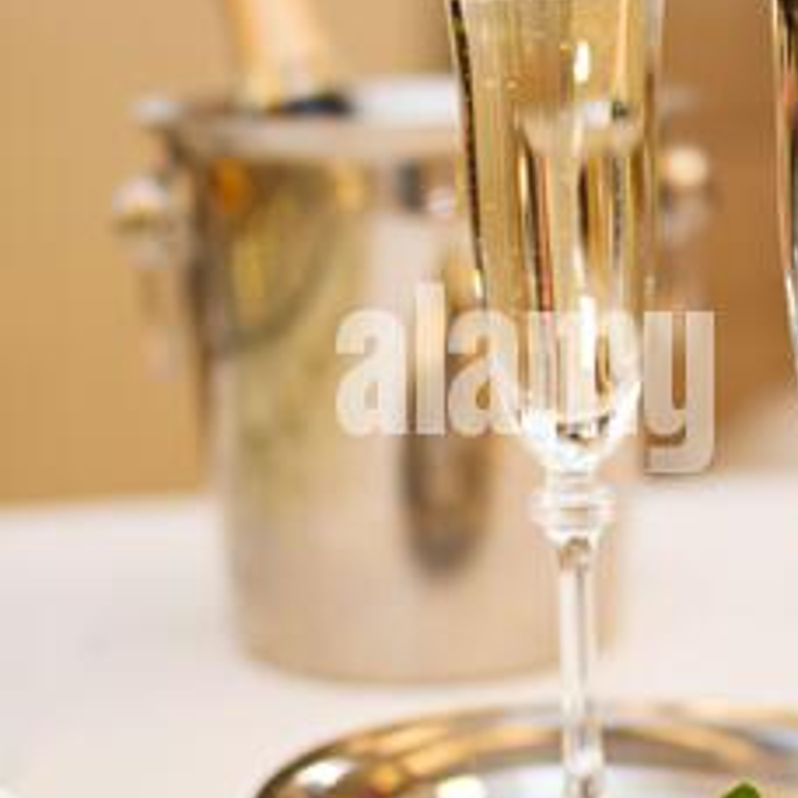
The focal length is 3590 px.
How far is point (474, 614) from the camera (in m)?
1.075
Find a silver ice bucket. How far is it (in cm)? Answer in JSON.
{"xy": [278, 379], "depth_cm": 107.1}
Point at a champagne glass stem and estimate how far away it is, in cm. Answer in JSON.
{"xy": [582, 729], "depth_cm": 89.3}
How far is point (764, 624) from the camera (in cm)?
111.8
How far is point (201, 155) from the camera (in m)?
1.068
